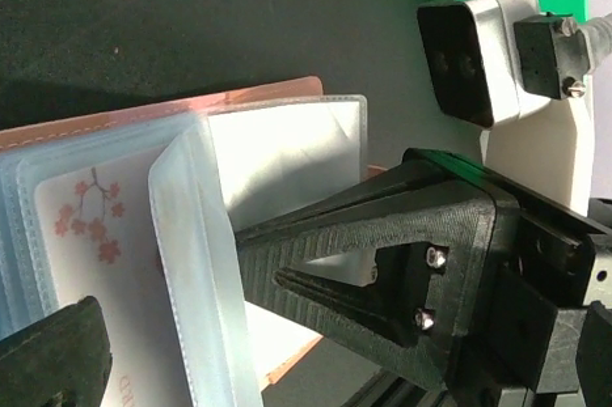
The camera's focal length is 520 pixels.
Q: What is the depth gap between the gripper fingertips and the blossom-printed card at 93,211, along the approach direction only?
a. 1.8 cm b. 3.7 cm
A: a. 1.8 cm
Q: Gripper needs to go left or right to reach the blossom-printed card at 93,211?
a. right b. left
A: b. left
